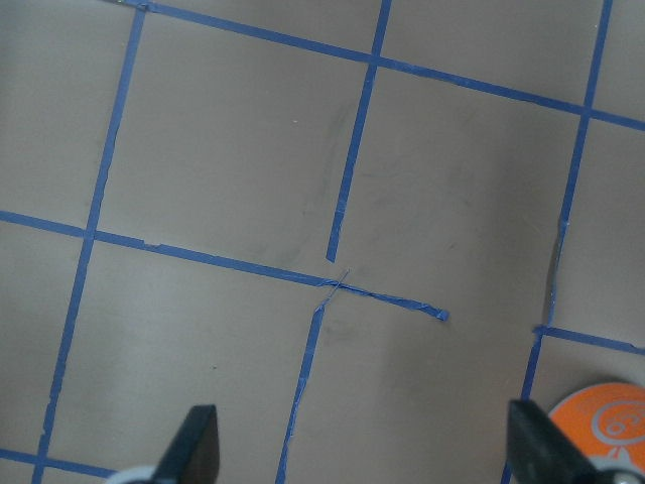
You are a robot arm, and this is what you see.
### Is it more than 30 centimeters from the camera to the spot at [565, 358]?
Yes.

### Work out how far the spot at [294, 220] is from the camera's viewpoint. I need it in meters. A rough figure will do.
0.48

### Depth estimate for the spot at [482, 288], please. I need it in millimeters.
495

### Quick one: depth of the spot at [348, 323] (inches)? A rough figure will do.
19

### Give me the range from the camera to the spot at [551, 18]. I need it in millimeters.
498

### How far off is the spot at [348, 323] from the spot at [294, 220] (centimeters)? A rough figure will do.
12

